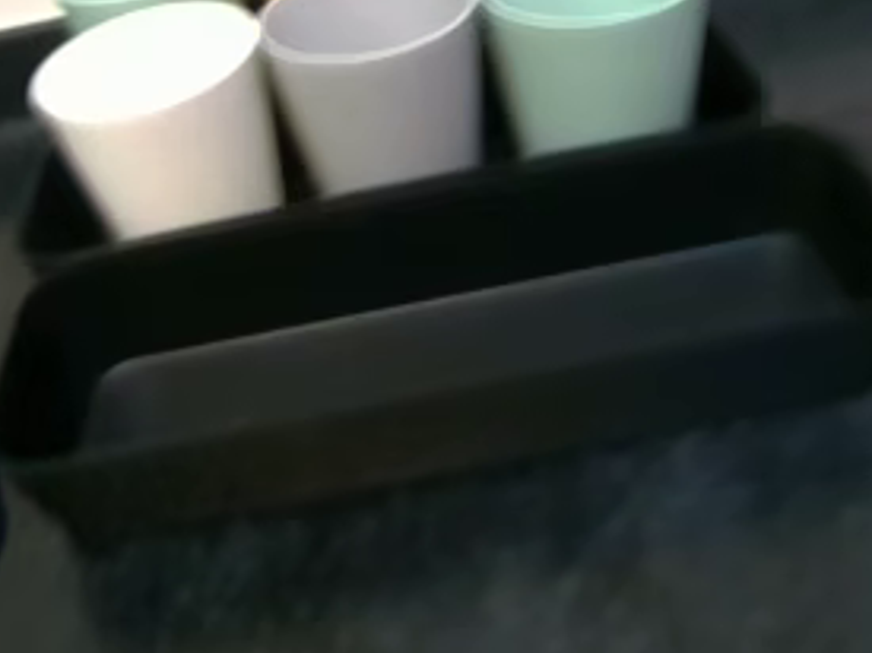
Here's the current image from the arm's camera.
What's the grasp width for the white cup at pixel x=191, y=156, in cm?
Approximately 7.4 centimetres.

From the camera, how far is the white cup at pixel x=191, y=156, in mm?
The white cup at pixel x=191, y=156 sits about 361 millimetres away.

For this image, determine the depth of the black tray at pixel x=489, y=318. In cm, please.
36.4 centimetres, roughly.

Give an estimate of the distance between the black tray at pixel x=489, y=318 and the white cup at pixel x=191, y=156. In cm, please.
12.0 centimetres or so.

